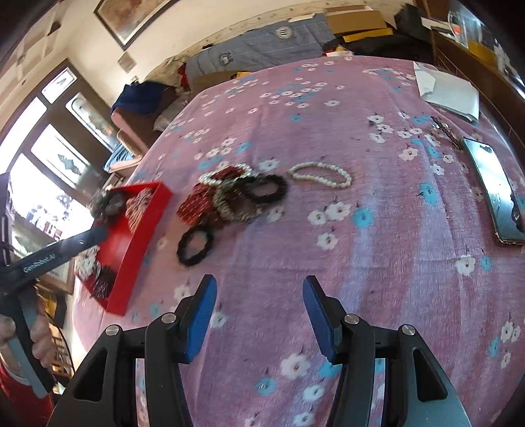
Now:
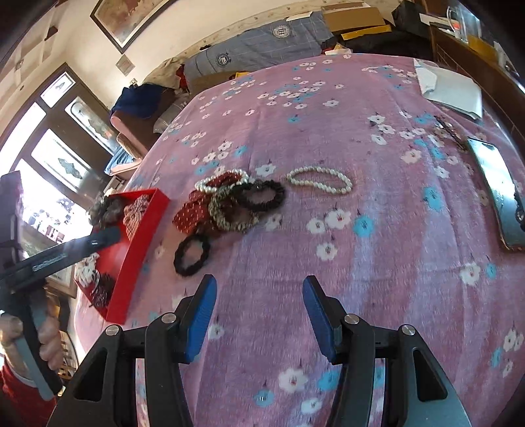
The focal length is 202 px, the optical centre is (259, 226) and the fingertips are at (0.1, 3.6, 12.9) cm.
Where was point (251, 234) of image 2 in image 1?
[254, 224]
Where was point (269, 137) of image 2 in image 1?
[272, 135]
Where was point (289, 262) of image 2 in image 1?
[291, 251]
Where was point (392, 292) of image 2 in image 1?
[390, 280]
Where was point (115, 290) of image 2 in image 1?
[115, 283]
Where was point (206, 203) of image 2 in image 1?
[210, 195]
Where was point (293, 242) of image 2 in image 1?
[295, 233]
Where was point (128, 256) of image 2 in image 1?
[129, 248]
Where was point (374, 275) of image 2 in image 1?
[372, 264]
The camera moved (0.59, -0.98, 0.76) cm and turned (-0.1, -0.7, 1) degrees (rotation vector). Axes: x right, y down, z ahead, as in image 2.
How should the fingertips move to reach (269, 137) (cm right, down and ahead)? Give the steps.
In image 1: (272, 135)
Lens distortion: small
Without the rotation = (272, 135) rotated by (0.1, 0.7, -1) degrees = (273, 134)
Disparity in x = 273 - 269 = 4 px, too small to triangulate
Estimated depth ≈ 29.3 cm
Right of the camera ≈ 1.7 cm
Down from the camera ≈ -13.9 cm
Offset = (right, down, depth) - fingertips = (1.7, -13.9, 29.3) - (0.1, 3.6, 12.9) = (1.6, -17.5, 16.4) cm
Between the fingers? no
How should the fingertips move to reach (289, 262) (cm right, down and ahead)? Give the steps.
In image 1: (291, 251)
Lens distortion: small
Without the rotation = (291, 251) rotated by (0.1, 0.7, -1) degrees = (294, 250)
Disparity in y = 250 - 262 = -12 px
Pixels from centre = 250 - 226 = 24 px
Depth = (focal length · move down - pixels from centre · move ahead) / disparity = (202 · (-0.98) - 24 · 0.76) / (-12) = (-197.96 - 18.24) / (-12) = -216.2 / (-12) = 18.0 cm
Right of the camera = (x - centre x) · depth / focal length = (289 - 259) · 18.0 / 202 = 2.7 cm
Down from the camera = (y - centre y) · depth / focal length = (262 - 226) · 18.0 / 202 = 3.2 cm
Offset = (right, down, depth) - fingertips = (2.7, 3.2, 18.0) - (0.1, 3.6, 12.9) = (2.6, -0.4, 5.1) cm
Between the fingers? no
